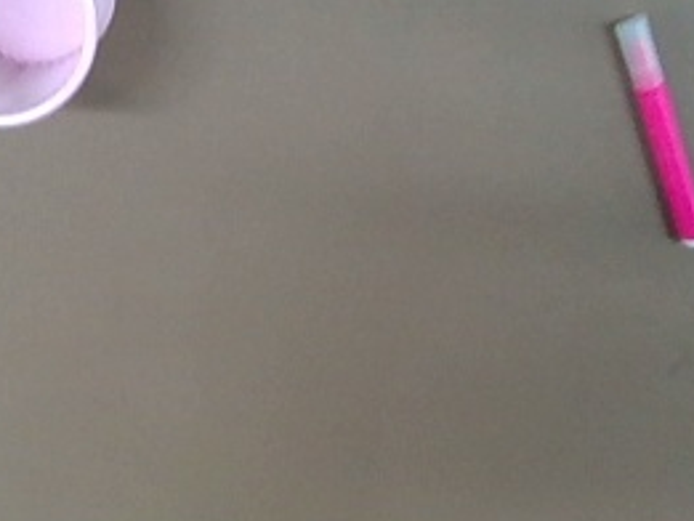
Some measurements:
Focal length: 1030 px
Locate a pink marker and estimate the distance from the camera (centimeters). Answer: 660,128, 55.1cm
Could you estimate how far the surface at 599,190 is from the camera, in centimeters? Answer: about 57.2cm
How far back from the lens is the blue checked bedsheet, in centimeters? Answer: not in view
